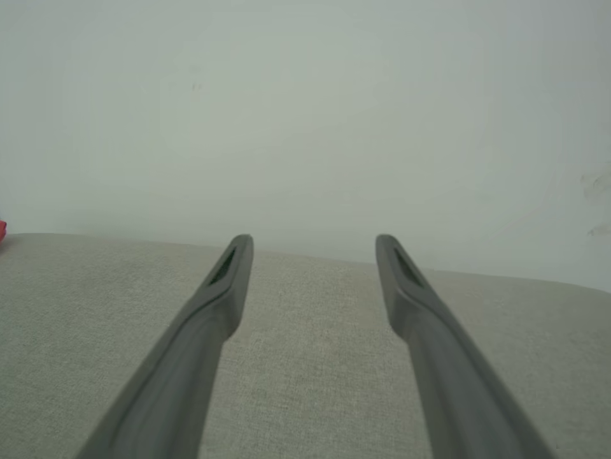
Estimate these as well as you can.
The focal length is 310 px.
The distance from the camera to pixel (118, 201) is 719 mm.
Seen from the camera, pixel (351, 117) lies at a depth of 555 mm.
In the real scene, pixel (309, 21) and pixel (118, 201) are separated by 564 mm, point to point.
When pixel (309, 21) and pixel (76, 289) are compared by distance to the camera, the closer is pixel (76, 289).
